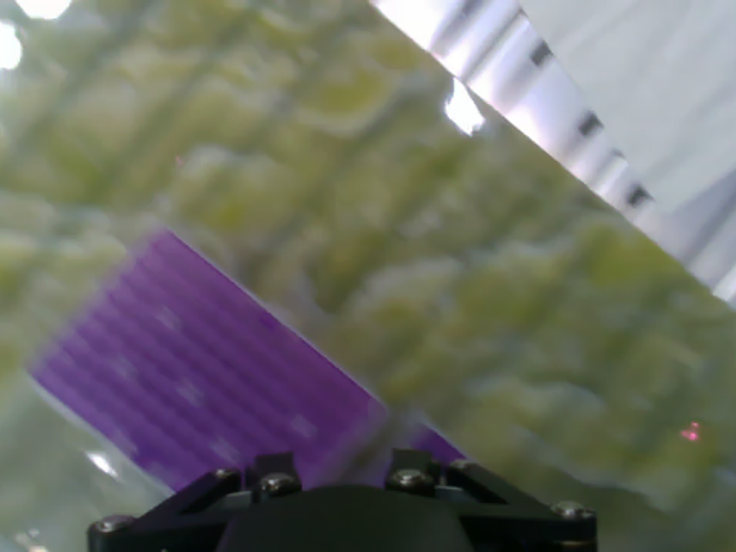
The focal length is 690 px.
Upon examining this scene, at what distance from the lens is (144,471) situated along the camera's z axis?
0.279 meters

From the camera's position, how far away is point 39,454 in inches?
12.58

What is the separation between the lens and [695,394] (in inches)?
13.22

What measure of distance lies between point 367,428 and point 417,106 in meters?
0.150

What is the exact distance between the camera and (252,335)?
10.99 inches

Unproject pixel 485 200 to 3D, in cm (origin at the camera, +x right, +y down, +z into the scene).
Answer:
(5.6, -3.6, 32.9)

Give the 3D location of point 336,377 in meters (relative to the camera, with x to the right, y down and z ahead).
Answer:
(-0.013, 0.042, 0.282)

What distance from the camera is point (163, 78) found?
12.56 inches

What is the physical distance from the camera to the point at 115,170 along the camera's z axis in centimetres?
31.9

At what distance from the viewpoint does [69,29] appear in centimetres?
31.6

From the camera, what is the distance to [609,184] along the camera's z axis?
0.334 meters

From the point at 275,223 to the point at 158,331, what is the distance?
78 mm

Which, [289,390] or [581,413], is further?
[581,413]

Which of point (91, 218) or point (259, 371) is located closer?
point (259, 371)

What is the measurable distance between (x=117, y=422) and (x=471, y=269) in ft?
0.558

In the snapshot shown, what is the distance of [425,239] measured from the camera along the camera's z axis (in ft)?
1.076

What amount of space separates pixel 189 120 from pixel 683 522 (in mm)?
302

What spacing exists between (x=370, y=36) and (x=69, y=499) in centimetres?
25.7

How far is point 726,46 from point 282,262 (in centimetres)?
23.4

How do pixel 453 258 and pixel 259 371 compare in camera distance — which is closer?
pixel 259 371

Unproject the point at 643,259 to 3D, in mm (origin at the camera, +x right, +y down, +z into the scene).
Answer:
(131, -8, 333)
